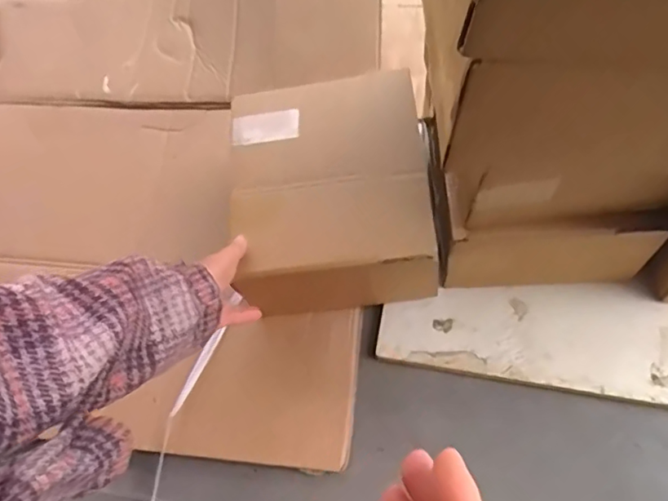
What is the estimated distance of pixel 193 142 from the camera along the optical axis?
0.89 metres

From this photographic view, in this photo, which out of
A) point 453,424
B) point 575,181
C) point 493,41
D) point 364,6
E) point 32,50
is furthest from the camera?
point 32,50

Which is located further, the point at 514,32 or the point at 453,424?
the point at 453,424

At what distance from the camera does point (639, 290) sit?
0.69 metres

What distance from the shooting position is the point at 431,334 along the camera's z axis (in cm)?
69.0

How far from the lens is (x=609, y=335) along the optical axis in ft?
2.20

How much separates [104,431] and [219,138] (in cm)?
58.9

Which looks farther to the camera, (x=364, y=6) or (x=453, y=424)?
(x=364, y=6)

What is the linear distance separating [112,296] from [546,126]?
0.36 meters

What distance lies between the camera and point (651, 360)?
653 millimetres

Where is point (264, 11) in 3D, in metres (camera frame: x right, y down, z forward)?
(-0.110, -0.379, 0.877)

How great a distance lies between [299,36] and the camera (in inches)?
34.30

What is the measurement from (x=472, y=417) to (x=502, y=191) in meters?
0.27

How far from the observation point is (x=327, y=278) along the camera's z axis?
2.058 ft

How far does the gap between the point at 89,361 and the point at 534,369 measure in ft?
1.65

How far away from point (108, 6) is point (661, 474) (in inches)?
44.02

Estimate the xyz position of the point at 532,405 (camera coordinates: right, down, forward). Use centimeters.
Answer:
(23.1, 18.1, 64.5)

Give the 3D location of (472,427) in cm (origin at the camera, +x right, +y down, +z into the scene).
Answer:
(16.1, 20.5, 64.0)

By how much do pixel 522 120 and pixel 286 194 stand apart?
293 millimetres

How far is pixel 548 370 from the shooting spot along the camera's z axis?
2.164 feet

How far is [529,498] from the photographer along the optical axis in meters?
0.61

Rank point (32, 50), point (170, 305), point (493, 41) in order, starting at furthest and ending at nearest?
point (32, 50) > point (170, 305) > point (493, 41)

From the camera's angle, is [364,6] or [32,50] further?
[32,50]
